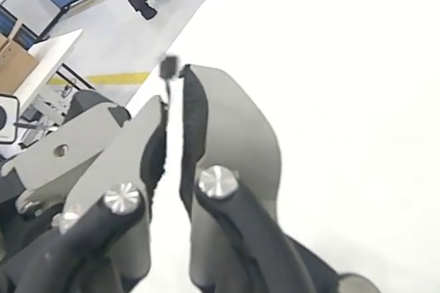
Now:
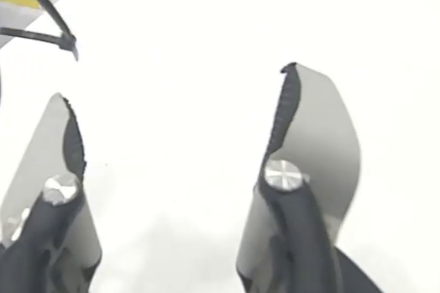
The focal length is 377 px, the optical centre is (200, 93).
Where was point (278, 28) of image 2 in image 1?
[357, 45]
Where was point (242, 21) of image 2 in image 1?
[319, 48]
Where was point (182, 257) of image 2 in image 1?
hidden
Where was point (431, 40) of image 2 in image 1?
out of view
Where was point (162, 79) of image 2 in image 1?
hidden
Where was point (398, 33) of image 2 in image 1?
out of view
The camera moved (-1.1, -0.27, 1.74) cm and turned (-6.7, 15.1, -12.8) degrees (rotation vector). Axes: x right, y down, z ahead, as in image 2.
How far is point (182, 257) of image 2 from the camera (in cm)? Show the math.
Same point in image 1: hidden, so can't triangulate
Depth ≈ 26.5 cm
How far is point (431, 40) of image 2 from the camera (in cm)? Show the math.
Same point in image 1: out of view, so can't triangulate
Depth ≈ 30.3 cm
